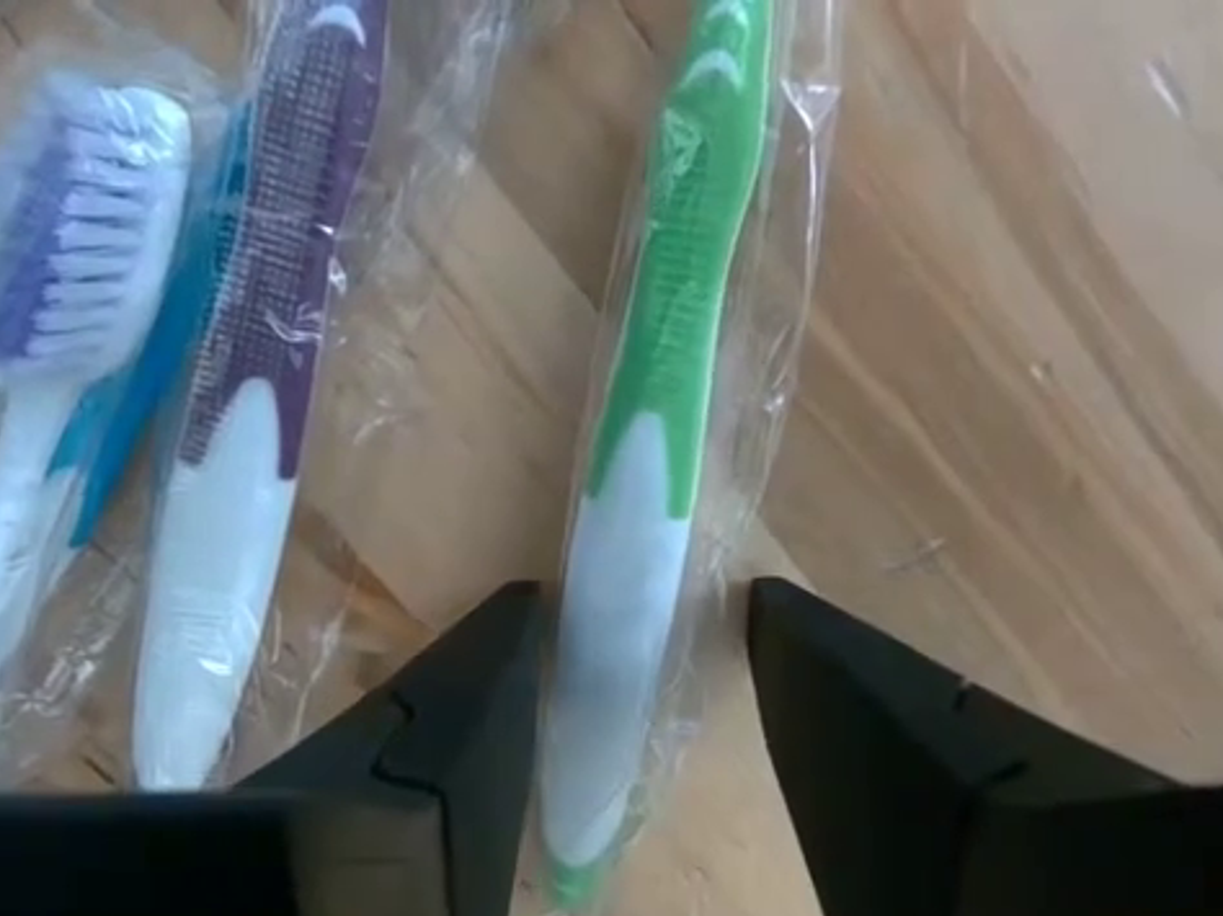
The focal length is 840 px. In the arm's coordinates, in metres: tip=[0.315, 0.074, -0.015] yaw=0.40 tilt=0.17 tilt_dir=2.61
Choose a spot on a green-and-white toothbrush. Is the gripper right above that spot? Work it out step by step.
Green-and-white toothbrush: at (648, 439)
Going straight down, the gripper lands at: (661, 605)
Error right in the image ~ -0.002 m
Error up in the image ~ 0.026 m
Image right, in the arm's axes = (cos(yaw), sin(yaw)) = (cos(0.40), sin(0.40)) = (0.921, 0.389)
Image up, in the arm's axes = (-sin(yaw), cos(yaw)) = (-0.389, 0.921)
Move = error right * image right + error up * image up = -0.002 * (0.921, 0.389) + 0.026 * (-0.389, 0.921) = (-0.012, 0.023) m
Goal = tip + move = (0.315, 0.074) + (-0.012, 0.023) = (0.303, 0.097) m
Length of the move = sqrt((-0.012)**2 + 0.023**2) = 0.026 m
Lined up (within 0.02 m)? 0.026 >= 0.02, so no
